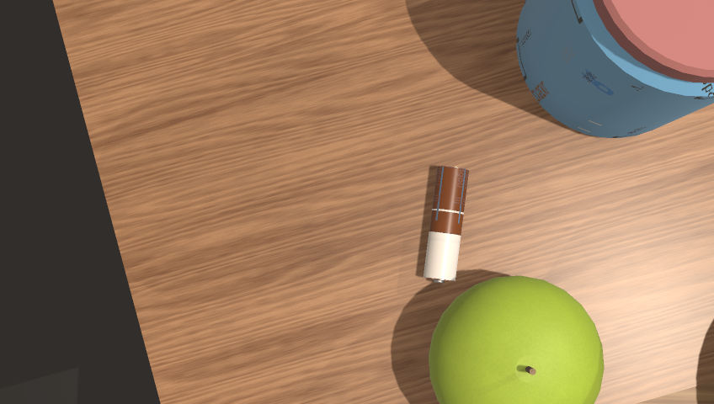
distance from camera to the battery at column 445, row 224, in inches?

19.8

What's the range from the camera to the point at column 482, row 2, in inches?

20.6

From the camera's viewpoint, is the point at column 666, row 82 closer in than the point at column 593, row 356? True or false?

True

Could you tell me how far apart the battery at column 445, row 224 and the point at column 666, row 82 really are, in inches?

5.6

